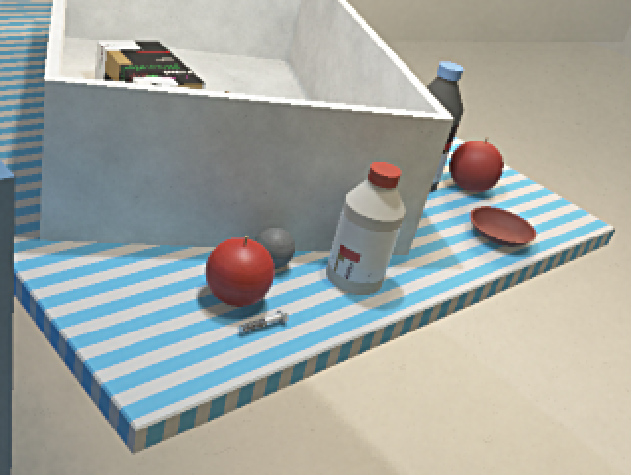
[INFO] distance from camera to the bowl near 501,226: 976 mm
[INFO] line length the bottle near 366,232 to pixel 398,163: 96 mm
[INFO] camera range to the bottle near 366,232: 749 mm
